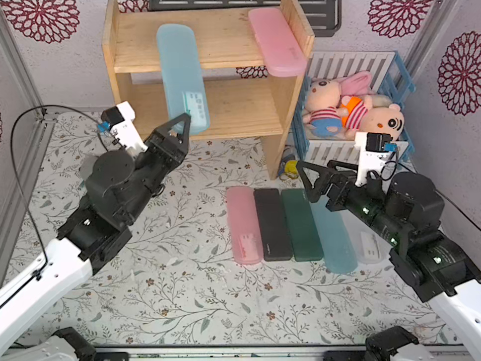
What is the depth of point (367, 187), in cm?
60.9
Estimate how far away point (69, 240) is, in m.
0.509
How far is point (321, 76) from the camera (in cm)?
116.9
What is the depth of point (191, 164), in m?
1.100
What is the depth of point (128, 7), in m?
1.007
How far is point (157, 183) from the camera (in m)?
0.586
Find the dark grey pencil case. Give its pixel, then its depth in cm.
(276, 240), 93.2 cm
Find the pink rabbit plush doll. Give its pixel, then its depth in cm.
(324, 97), 107.0 cm
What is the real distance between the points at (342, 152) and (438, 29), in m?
0.427
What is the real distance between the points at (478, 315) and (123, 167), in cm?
48.6
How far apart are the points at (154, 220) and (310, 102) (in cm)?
56.0
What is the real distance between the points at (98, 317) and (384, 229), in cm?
62.5
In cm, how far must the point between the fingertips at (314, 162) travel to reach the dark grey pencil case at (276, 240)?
30.7
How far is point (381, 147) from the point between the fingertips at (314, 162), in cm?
13.9
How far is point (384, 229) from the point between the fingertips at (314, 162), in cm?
18.0
